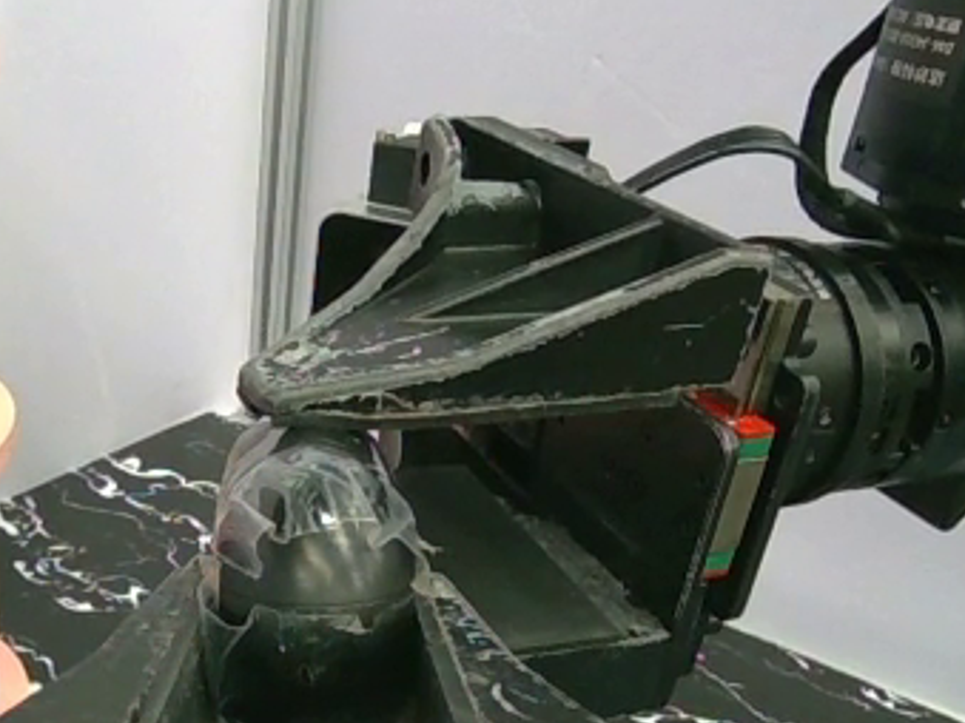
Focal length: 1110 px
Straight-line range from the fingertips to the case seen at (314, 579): 3.0 centimeters.
